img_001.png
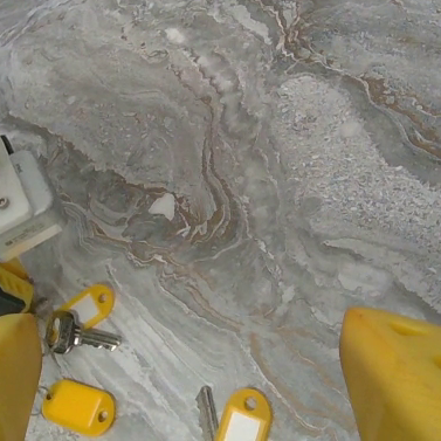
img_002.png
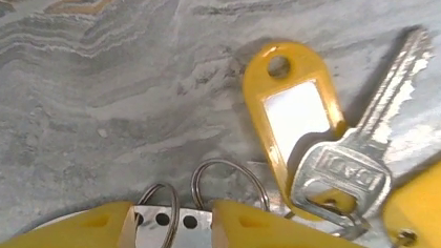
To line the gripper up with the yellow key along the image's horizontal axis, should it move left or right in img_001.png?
left
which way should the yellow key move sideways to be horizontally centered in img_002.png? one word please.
left
